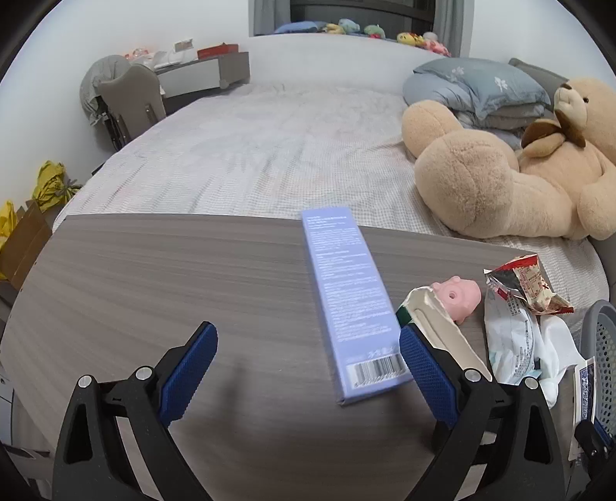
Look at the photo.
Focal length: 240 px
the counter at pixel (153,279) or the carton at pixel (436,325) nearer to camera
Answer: The carton, it seems.
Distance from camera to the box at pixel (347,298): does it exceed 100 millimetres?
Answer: yes
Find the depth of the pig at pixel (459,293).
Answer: Looks like 15.1 centimetres.
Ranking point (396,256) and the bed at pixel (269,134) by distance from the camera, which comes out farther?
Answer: Farther: the bed at pixel (269,134)
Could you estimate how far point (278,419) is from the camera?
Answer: The depth is 12.1 centimetres.
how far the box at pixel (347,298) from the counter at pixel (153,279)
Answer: My estimate is 17.7 centimetres.
